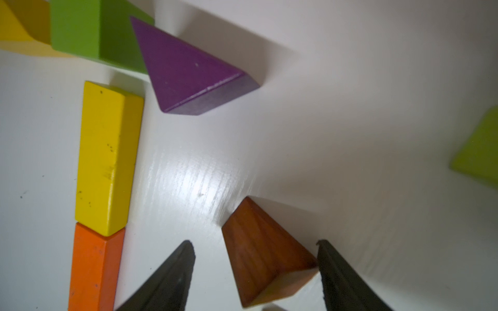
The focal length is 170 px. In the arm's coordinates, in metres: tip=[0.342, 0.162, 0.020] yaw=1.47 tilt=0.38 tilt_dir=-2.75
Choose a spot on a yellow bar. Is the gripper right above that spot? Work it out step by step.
Yellow bar: pixel (113, 108)
Going straight down, the gripper lands at: (253, 251)
Gap right in the image ≈ -0.084 m
Gap up in the image ≈ 0.072 m
Image right, in the arm's axes = (cos(yaw), sin(yaw)) = (cos(1.47), sin(1.47)) = (0.101, 0.995)
Image up, in the arm's axes = (-sin(yaw), cos(yaw)) = (-0.995, 0.101)
Move = gap right × image right + gap up × image up = -0.084 × (0.101, 0.995) + 0.072 × (-0.995, 0.101) = (-0.080, -0.076) m
New position = tip + move = (0.342, 0.162) + (-0.080, -0.076) = (0.262, 0.086) m
Distance to move = √((-0.080)² + (-0.076)²) = 0.110 m
Lined up (within 0.02 m)? 0.110 ≥ 0.02, so no
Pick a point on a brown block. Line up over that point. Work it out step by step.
Brown block: pixel (274, 266)
Going straight down, the gripper lands at: (253, 251)
Gap right in the image ≈ 0.012 m
Gap up in the image ≈ 0.002 m
Image right, in the arm's axes = (cos(yaw), sin(yaw)) = (cos(1.47), sin(1.47)) = (0.101, 0.995)
Image up, in the arm's axes = (-sin(yaw), cos(yaw)) = (-0.995, 0.101)
Move = gap right × image right + gap up × image up = 0.012 × (0.101, 0.995) + 0.002 × (-0.995, 0.101) = (-0.001, 0.012) m
New position = tip + move = (0.342, 0.162) + (-0.001, 0.012) = (0.341, 0.174) m
Distance to move = √((-0.001)² + 0.012²) = 0.012 m
Already lined up (within 0.02 m)? 0.012 < 0.02, so yes
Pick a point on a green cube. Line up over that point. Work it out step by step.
Green cube: pixel (90, 29)
Going straight down, the gripper lands at: (253, 251)
Gap right in the image ≈ -0.074 m
Gap up in the image ≈ 0.103 m
Image right, in the arm's axes = (cos(yaw), sin(yaw)) = (cos(1.47), sin(1.47)) = (0.101, 0.995)
Image up, in the arm's axes = (-sin(yaw), cos(yaw)) = (-0.995, 0.101)
Move = gap right × image right + gap up × image up = -0.074 × (0.101, 0.995) + 0.103 × (-0.995, 0.101) = (-0.110, -0.063) m
New position = tip + move = (0.342, 0.162) + (-0.110, -0.063) = (0.232, 0.099) m
Distance to move = √((-0.110)² + (-0.063)²) = 0.127 m
Already lined up (within 0.02 m)? 0.127 ≥ 0.02, so no
